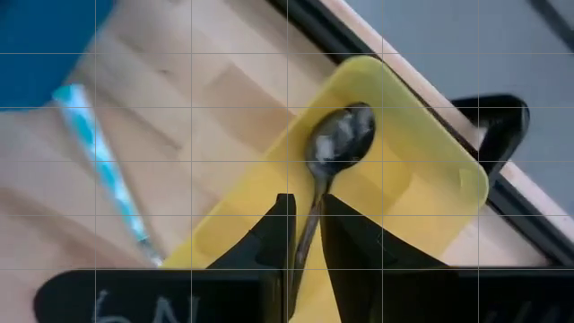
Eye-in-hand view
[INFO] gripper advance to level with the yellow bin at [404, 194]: 124 mm
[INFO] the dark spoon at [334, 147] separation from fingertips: 110 mm
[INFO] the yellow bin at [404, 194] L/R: right
